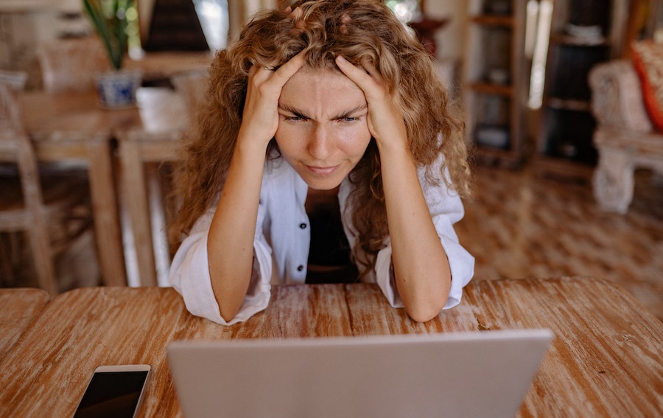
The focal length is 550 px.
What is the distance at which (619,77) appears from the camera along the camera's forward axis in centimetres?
299

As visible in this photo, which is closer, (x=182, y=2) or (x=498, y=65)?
(x=498, y=65)

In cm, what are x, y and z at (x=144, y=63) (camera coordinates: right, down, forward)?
(-181, -141, 530)

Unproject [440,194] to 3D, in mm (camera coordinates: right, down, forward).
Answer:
(208, -28, 1047)

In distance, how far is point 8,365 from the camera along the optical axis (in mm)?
736

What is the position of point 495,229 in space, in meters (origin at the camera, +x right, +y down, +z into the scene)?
(0.88, 0.11, 2.96)

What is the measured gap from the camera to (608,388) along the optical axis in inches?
26.8

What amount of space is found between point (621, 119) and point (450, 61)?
166cm

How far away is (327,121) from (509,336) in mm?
498

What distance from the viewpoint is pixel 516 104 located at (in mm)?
3947

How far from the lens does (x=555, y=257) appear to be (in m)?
2.59

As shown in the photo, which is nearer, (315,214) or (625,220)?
(315,214)

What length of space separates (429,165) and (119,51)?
6.19ft

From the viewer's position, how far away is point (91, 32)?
5348 mm

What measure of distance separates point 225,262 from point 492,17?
3.54m

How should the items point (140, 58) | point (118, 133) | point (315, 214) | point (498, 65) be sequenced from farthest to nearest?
1. point (140, 58)
2. point (498, 65)
3. point (118, 133)
4. point (315, 214)

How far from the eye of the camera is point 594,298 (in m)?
0.91

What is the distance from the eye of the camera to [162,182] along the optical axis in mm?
2643

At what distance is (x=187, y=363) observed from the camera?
1.66 feet

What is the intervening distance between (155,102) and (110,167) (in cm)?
74

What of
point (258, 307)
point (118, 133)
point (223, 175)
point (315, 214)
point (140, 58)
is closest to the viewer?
point (258, 307)

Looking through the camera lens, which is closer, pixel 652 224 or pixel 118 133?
pixel 118 133

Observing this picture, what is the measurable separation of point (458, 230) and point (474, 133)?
172 cm
